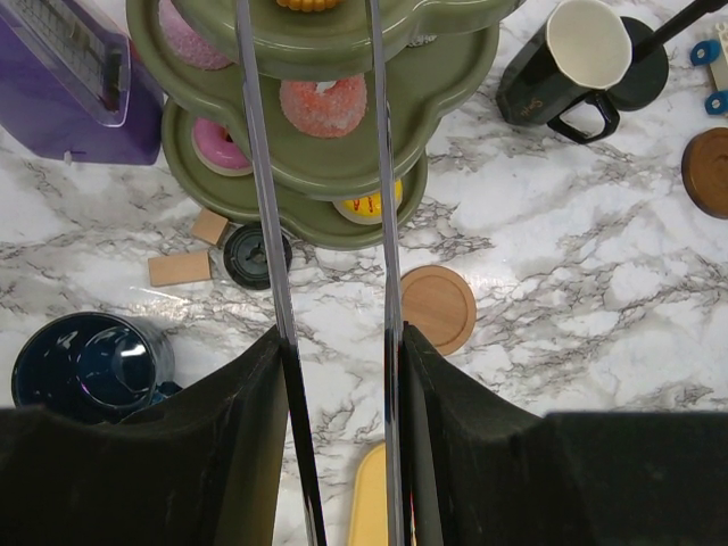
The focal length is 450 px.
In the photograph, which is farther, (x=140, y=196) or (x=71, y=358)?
(x=140, y=196)

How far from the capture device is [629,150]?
511 mm

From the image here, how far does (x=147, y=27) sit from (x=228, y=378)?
271 mm

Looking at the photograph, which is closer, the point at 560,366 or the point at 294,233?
the point at 294,233

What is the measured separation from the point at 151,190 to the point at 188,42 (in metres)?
0.170

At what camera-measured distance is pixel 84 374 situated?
1.185 feet

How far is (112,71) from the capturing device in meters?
0.340

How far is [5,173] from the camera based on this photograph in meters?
0.380

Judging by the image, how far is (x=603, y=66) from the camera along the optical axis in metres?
0.383

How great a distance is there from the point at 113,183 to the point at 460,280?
13.23 inches

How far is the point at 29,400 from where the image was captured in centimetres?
29.6

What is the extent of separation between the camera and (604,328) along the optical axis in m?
0.481

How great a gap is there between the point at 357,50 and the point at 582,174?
40.3 centimetres

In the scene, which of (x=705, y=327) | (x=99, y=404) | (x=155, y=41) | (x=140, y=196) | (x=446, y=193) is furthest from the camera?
(x=705, y=327)

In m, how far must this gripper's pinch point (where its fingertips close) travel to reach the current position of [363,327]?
0.281

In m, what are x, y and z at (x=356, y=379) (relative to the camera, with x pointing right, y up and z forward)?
(-0.010, -0.095, 0.422)

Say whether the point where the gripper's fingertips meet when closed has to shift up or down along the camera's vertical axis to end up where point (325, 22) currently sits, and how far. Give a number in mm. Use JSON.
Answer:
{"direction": "up", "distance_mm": 123}

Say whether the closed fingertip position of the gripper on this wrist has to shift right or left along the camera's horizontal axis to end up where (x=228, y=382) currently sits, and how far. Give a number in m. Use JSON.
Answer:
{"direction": "left", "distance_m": 0.023}

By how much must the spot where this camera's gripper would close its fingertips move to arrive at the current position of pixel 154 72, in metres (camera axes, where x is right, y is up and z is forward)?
(-0.127, 0.147, 0.126)

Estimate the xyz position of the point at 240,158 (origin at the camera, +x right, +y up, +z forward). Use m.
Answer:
(-0.111, 0.105, 0.390)

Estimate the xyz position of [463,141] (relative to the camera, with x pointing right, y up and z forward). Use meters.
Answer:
(0.102, 0.145, 0.470)

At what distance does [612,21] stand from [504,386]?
0.350 metres

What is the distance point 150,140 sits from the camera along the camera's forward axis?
388mm

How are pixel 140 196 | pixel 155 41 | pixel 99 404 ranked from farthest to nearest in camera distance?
pixel 140 196
pixel 99 404
pixel 155 41

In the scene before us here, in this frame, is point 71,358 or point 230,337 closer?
point 71,358

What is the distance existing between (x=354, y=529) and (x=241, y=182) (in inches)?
13.18

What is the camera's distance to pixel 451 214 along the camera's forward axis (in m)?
0.458
